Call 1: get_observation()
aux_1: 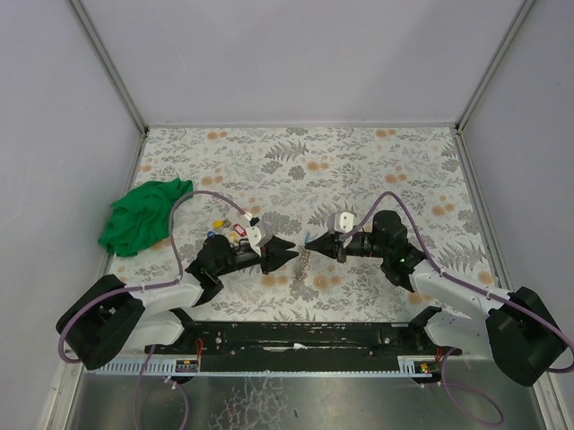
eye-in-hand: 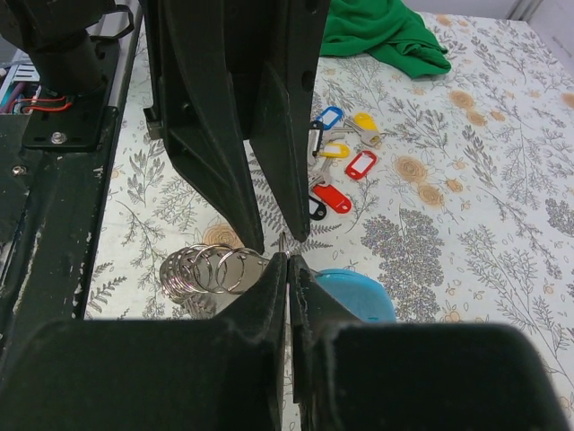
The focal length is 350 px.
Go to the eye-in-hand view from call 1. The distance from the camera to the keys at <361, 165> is 40.7 cm.
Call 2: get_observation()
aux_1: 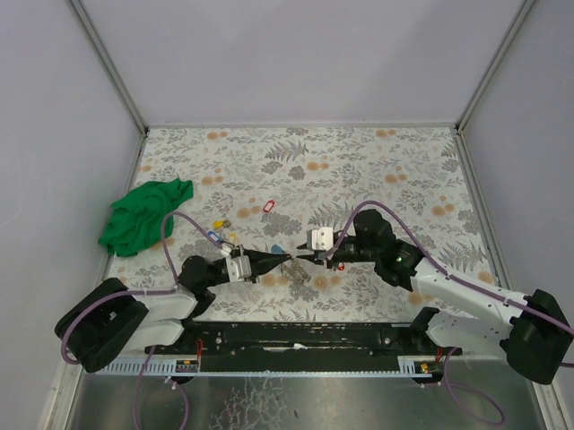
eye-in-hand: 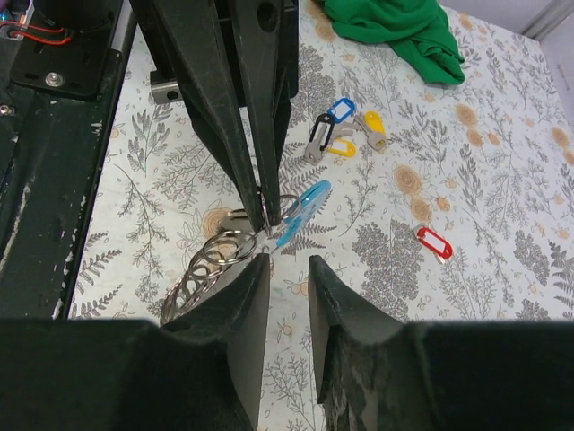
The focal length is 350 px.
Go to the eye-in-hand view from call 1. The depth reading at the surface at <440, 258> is 35.8 cm.
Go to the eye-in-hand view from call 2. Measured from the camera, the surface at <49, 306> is 26.4 cm away.
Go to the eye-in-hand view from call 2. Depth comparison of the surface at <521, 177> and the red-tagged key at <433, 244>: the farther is the surface at <521, 177>.
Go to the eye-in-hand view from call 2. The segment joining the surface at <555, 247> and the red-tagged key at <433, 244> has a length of 21.4 cm.
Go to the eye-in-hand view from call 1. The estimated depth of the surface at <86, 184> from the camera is 34.5 cm.
